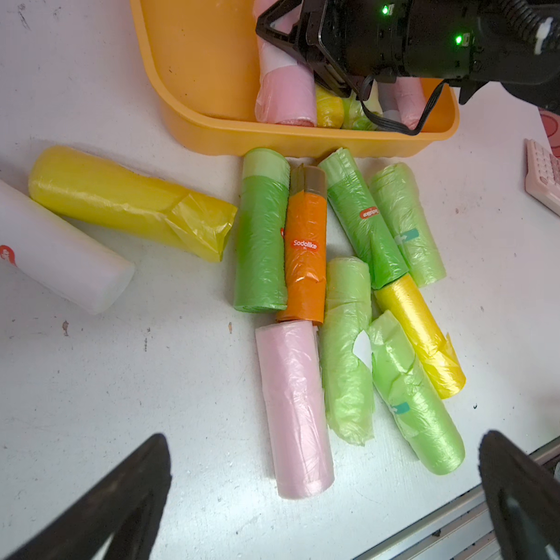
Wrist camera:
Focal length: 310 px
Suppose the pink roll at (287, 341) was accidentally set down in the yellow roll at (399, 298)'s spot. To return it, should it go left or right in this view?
Left.
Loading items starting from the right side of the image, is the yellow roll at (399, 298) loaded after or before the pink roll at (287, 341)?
Before.
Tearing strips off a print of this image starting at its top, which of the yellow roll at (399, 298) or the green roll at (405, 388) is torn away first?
The yellow roll.
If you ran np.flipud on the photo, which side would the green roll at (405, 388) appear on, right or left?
Right.
